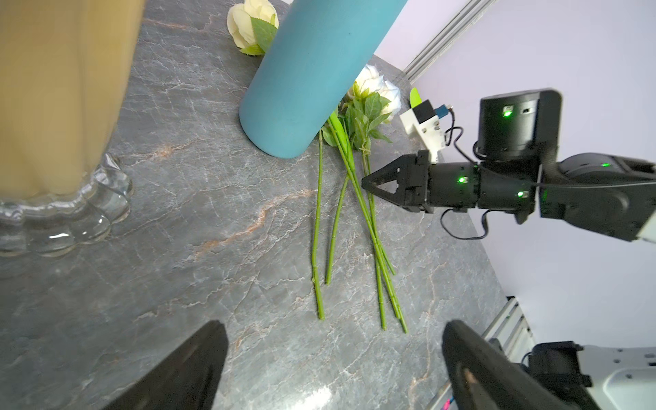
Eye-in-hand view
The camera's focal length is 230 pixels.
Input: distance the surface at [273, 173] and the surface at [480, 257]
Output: 55.5 centimeters
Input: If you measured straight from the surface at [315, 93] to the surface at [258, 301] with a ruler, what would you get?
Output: 20.6 centimeters
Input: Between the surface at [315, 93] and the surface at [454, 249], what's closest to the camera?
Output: the surface at [315, 93]
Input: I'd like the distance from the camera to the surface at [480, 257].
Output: 57.8 centimeters
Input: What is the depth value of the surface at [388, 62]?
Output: 75.3 centimeters
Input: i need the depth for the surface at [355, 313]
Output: 29.5 centimeters
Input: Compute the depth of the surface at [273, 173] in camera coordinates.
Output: 30.2 centimeters
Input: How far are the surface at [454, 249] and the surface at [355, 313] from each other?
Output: 32.8 centimeters
